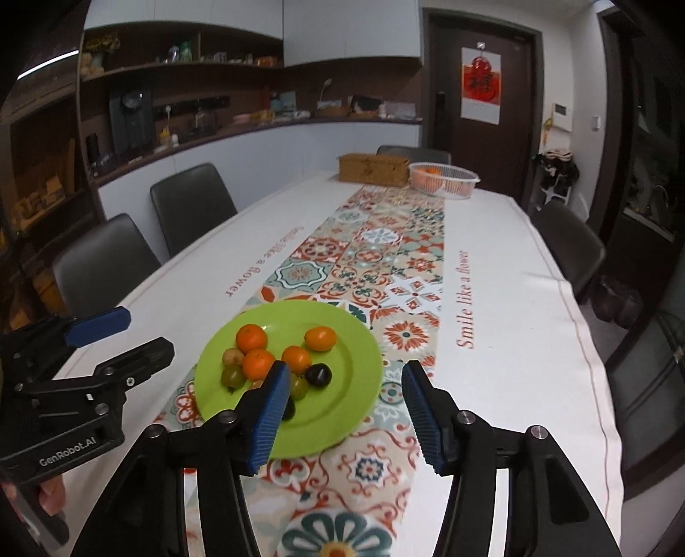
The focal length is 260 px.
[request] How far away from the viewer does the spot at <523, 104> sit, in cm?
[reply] 137.8 centimetres, roughly.
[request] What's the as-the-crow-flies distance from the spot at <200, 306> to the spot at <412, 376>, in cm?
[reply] It's about 40.3 centimetres.
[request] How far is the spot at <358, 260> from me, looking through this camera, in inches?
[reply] Looks like 19.3 inches.
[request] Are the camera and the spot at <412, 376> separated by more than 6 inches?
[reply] no
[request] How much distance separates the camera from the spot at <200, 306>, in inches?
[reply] About 15.7 inches.
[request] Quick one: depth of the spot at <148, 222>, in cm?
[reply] Maybe 82.6 centimetres.
